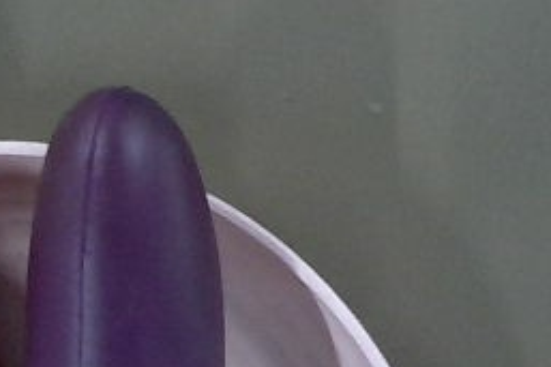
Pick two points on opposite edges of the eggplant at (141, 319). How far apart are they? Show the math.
Physical size: about 3.9 cm
Edges: (25, 315), (225, 323)
Size in pixels = sqrt((225 - 25)^2 + (323 - 315)^2) = 200 px
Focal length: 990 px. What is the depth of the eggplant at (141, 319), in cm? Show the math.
Depth = focal length * physical size / size in pixels = 990 * 3.9 / 200 = 19.3 cm
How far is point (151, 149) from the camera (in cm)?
19.4
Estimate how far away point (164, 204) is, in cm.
19.2
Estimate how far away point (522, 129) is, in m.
0.243
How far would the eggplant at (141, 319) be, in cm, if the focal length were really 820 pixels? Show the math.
Depth = focal length * physical size / size in pixels = 820 * 3.9 / 200 = 16.0 cm
